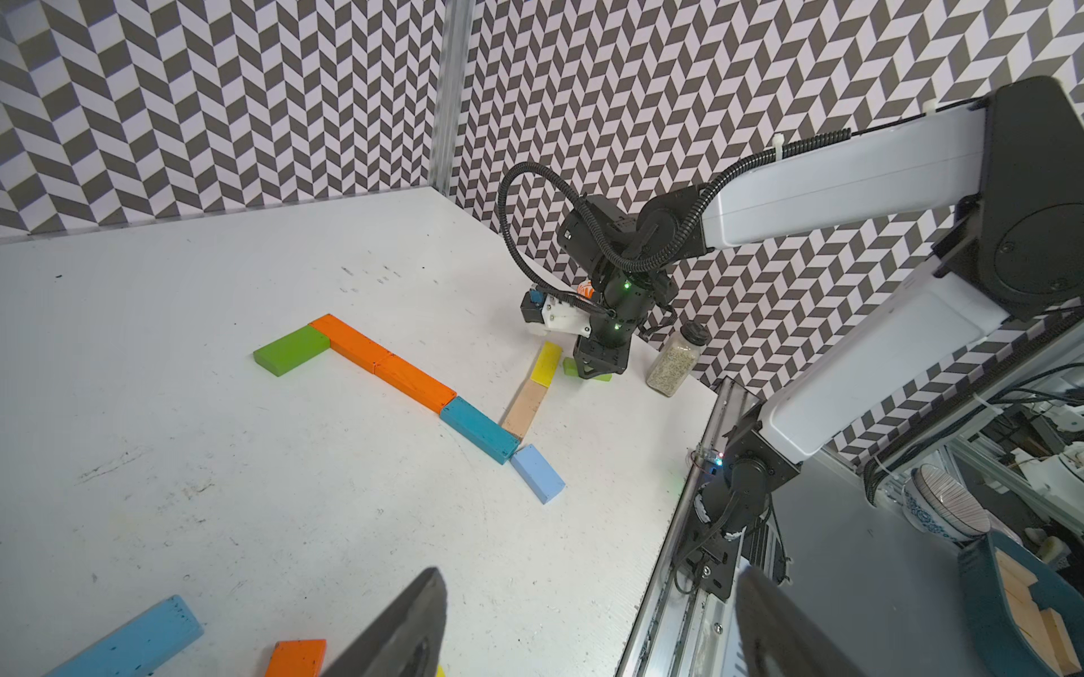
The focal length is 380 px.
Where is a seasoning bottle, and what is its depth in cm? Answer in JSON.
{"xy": [676, 362], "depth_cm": 57.5}
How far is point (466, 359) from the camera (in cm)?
50.6
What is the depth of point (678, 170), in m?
0.625
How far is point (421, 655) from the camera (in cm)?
7.8
